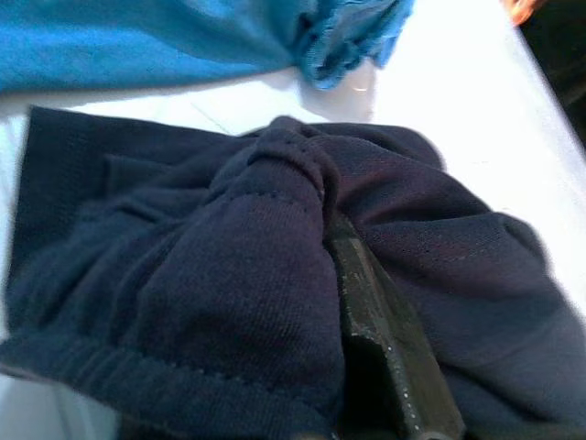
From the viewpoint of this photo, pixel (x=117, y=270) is 6.8 cm away.
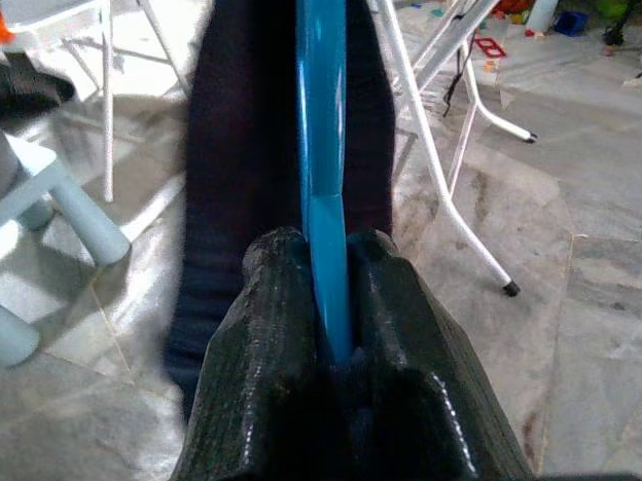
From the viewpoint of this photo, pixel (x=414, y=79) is 70.0 cm away.
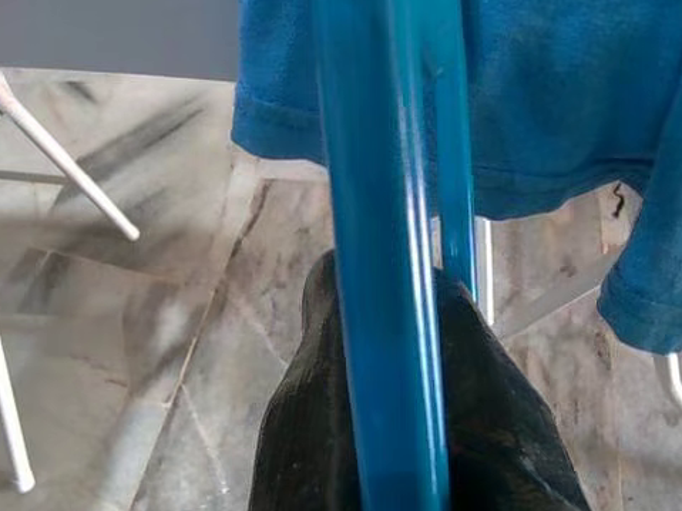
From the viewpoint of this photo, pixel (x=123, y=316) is 90.9 cm away.
